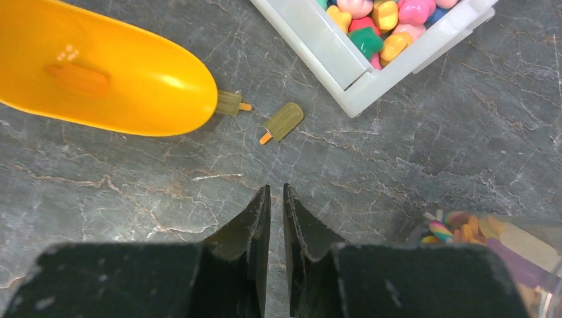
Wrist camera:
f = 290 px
- Answer this for the image: the spot at (389,207) closer to the camera than the white bin at (318,50)? Return a boolean.
- false
- depth from camera for the spot at (477,110)
Answer in inches. Tell me briefly.
- 7.9 inches.
- How far is the spot at (401,48) from where the picture was taken in inches? Tell me briefly.
- Estimated at 7.1 inches.
